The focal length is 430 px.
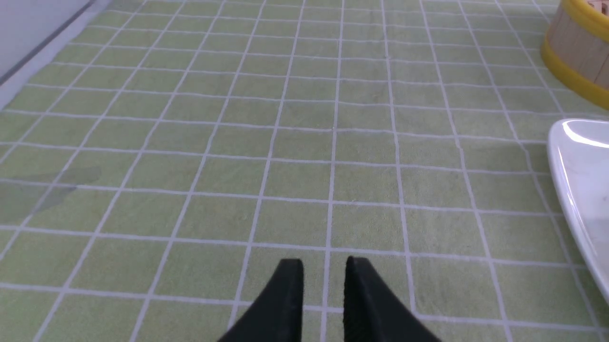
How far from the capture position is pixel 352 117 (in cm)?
35.9

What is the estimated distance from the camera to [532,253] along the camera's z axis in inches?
10.26

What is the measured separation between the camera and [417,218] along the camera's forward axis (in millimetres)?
280

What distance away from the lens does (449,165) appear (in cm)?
31.6

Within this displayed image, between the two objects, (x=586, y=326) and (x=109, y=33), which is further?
(x=109, y=33)

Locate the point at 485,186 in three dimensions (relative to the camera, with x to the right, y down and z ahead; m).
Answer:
(0.124, 0.007, 0.301)

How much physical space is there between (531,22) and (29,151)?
0.52m

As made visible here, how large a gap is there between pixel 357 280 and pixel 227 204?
0.20 meters

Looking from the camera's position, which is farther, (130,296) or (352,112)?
(352,112)

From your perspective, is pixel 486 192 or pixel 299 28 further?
pixel 299 28

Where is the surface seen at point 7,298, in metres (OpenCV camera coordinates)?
(-0.163, 0.067, 0.235)

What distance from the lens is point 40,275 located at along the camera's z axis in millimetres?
245

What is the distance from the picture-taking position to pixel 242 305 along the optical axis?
234 mm

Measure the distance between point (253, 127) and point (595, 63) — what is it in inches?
11.58

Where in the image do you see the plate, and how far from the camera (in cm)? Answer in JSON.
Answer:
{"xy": [580, 162], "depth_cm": 30.7}

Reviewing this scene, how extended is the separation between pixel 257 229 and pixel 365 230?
68mm

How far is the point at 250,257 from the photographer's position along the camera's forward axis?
0.26 metres

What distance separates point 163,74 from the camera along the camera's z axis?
40.6 cm
